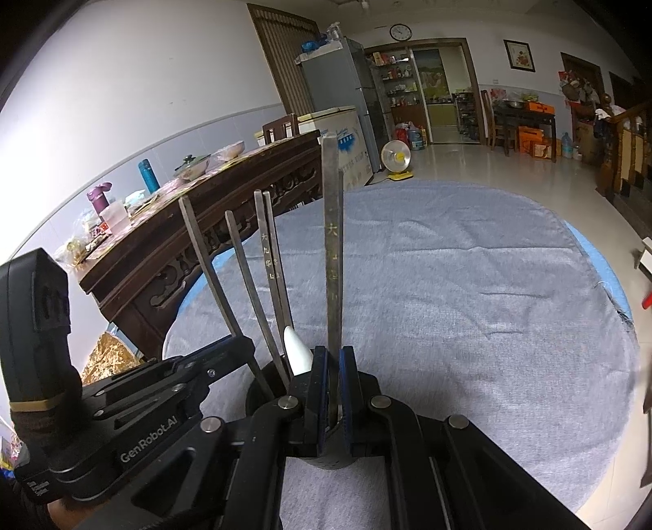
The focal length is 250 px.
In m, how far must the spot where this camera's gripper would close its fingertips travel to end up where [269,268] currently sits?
0.081

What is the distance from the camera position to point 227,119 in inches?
59.14

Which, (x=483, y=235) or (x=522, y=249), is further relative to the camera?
(x=483, y=235)

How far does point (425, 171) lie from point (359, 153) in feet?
2.956

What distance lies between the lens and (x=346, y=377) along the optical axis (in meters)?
0.095

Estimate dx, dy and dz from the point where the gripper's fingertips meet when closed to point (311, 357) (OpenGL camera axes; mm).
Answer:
(-14, -10, -33)

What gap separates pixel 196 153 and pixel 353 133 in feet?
4.763

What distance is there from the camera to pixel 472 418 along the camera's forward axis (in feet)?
0.620

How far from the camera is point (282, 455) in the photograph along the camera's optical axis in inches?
2.38

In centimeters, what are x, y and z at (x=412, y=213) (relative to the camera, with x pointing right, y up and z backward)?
(18.2, 16.3, -51.6)

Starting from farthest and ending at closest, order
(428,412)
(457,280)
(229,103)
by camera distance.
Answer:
(229,103) → (457,280) → (428,412)

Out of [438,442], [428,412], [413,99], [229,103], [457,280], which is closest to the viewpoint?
[438,442]

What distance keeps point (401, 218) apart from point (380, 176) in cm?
245.7

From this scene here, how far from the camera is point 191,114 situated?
4.031 ft

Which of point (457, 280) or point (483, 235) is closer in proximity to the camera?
point (457, 280)

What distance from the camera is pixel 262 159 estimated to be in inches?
26.59

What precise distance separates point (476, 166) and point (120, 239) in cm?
330.3

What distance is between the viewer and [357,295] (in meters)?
0.367

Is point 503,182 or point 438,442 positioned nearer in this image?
point 438,442

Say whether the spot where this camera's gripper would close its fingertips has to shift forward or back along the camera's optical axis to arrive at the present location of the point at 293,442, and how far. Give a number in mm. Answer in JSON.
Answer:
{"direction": "back", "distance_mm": 64}

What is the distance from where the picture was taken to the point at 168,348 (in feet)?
1.260

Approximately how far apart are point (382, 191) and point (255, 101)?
192.8 cm

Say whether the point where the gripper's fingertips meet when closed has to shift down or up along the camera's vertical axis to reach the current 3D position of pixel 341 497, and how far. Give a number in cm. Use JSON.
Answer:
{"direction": "down", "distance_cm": 15.2}

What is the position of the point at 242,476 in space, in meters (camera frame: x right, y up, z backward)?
(-0.022, -0.047, -0.046)

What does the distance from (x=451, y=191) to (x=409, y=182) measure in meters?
0.150

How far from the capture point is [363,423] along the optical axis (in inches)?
2.83

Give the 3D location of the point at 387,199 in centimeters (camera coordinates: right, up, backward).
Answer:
(14.7, 22.6, -60.4)
